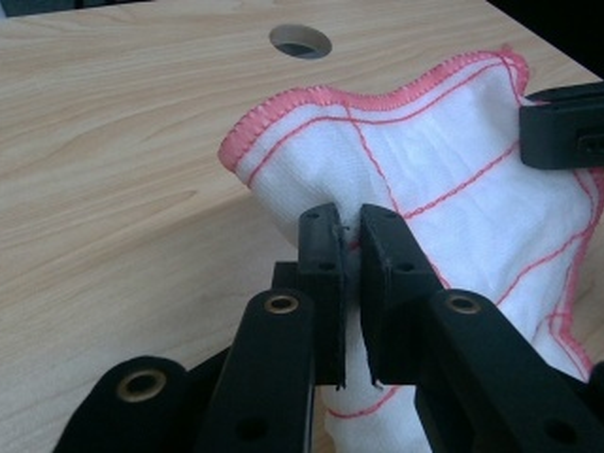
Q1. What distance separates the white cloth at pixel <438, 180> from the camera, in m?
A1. About 0.134 m from the camera.

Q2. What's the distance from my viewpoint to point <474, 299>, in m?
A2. The depth is 0.071 m.

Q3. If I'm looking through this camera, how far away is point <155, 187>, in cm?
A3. About 21.5 cm.

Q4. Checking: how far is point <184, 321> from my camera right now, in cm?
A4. The depth is 17.5 cm.

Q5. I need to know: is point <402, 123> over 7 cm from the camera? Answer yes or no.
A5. Yes

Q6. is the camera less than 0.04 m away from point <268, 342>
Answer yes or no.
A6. No

